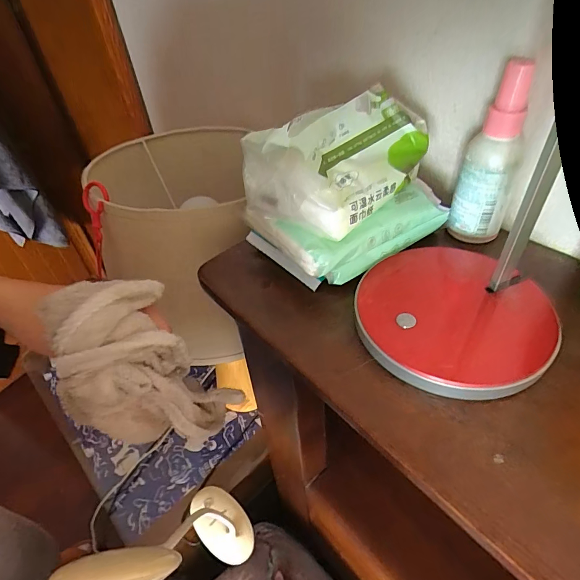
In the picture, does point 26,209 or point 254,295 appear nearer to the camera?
point 254,295

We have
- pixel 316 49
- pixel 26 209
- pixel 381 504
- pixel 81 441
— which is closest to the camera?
pixel 316 49

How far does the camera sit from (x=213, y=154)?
57.7cm

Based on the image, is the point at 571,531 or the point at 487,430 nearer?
the point at 571,531

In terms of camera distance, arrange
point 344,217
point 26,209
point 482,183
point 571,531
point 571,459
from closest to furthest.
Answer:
point 571,531, point 571,459, point 344,217, point 482,183, point 26,209

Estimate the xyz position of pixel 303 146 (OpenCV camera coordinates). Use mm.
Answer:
(10, -101, 269)

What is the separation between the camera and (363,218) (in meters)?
0.282

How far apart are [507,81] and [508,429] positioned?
0.236m

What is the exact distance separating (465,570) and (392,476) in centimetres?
13.1

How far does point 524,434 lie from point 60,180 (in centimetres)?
170.1

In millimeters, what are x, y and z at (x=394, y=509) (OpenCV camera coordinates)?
(142, 298, 518)

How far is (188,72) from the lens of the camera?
0.976 metres

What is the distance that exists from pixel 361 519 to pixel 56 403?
67.2 cm

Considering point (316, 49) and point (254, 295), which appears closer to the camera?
point (254, 295)

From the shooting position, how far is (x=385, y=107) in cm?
30.1

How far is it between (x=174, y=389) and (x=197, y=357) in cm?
19.5

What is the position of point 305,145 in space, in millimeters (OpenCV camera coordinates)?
(11, -102, 270)

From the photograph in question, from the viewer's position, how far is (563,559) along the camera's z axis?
17.4cm

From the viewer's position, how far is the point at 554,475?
199 mm

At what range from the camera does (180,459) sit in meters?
0.685

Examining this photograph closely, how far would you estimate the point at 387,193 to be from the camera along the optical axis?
0.289 metres

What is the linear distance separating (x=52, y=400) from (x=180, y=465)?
372mm

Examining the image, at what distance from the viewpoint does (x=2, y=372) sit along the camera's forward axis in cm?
31.4
